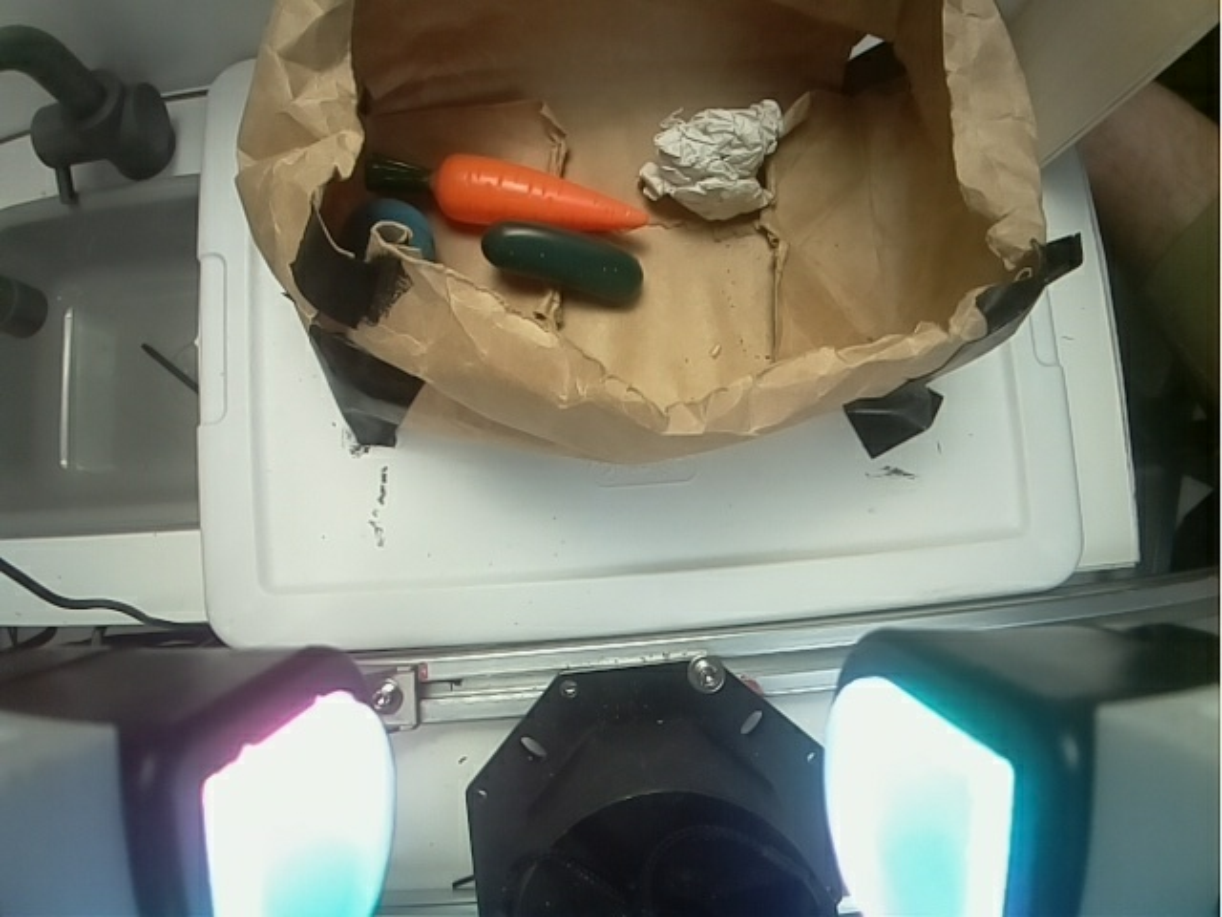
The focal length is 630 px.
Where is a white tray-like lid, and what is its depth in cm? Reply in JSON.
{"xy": [652, 537], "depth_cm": 28.9}
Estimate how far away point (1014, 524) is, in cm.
28.7
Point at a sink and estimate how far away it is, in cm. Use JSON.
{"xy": [96, 363], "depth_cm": 32.2}
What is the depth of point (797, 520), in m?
0.29
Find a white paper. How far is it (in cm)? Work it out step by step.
Pixel: (718, 155)
Edge pixels: (642, 175), (767, 156)
Apparent size = √((767 − 642)² + (175 − 156)²) = 126 px
True size ≈ 5.6 cm
Distance = focal length × true size / apparent size = 630 × 5.6 / 126 = 28.0 cm
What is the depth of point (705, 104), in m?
0.30
